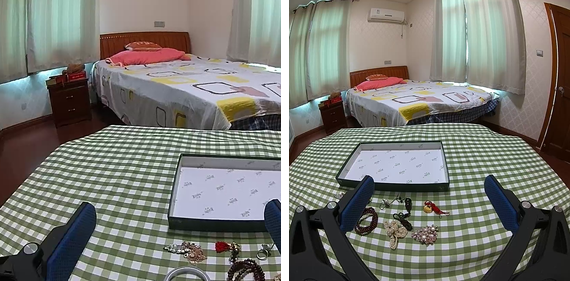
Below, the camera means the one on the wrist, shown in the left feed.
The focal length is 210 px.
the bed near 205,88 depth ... 0.974m
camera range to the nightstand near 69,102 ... 2.194m
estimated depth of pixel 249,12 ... 1.701m
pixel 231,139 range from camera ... 0.646m
